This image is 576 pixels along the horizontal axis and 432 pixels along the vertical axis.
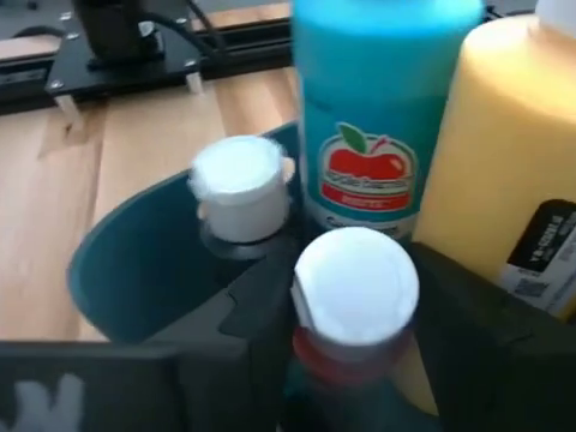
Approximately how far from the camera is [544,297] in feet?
0.262

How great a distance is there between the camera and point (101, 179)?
0.916ft

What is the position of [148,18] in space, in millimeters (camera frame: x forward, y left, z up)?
(344, 119, 170)

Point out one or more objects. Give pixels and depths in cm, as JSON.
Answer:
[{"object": "teal bottle", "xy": [378, 108], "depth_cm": 9.4}, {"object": "white cap", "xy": [353, 288], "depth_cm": 8.2}]

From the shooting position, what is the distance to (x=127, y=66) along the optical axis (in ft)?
1.140

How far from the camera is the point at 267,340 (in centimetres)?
7.0

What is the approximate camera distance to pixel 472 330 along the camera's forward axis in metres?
0.066

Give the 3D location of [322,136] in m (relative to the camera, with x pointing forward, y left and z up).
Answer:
(0.109, -0.010, 0.023)

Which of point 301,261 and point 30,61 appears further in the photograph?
point 30,61

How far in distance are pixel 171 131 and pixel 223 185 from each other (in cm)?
22.8

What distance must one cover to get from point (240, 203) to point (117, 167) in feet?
0.699

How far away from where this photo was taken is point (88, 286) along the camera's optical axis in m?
0.122

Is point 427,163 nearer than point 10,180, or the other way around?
point 427,163

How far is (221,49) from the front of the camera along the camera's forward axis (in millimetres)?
369

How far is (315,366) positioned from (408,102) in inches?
2.68

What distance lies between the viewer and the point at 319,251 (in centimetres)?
8.7

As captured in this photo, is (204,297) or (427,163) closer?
(427,163)

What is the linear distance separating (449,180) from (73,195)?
0.259 metres
